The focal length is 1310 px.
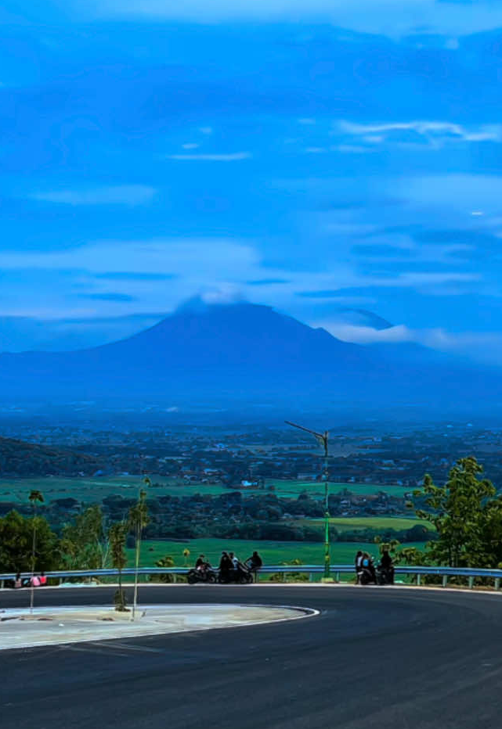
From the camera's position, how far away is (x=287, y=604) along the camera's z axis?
37.9 metres

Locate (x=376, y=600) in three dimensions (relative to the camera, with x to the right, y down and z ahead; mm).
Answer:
(3774, 7115, 39306)

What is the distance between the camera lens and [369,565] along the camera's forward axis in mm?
53533

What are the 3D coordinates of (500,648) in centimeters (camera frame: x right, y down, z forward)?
(403, 459, 2102)

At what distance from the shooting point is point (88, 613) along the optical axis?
107ft

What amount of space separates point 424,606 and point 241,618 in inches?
281

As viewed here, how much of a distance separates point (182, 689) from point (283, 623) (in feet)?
45.0

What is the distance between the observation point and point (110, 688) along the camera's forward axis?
1408 centimetres

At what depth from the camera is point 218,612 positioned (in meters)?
32.0

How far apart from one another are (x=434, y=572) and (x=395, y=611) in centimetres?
2079

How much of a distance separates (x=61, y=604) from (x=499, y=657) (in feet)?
78.9

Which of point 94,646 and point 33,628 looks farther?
point 33,628

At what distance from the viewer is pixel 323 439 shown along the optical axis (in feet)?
226

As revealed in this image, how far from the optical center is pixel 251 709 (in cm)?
1269

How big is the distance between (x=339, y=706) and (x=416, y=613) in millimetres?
18703

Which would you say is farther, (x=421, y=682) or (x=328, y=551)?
(x=328, y=551)

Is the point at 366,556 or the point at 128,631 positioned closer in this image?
the point at 128,631

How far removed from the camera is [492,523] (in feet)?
252

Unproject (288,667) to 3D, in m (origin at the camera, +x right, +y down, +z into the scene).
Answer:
(0.49, 3.97, 17.04)

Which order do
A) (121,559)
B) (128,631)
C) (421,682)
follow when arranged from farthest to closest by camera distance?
(121,559) > (128,631) > (421,682)

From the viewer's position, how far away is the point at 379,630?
25408 mm

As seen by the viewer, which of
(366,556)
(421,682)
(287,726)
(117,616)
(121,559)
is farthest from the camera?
(366,556)

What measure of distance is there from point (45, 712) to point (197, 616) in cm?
1852
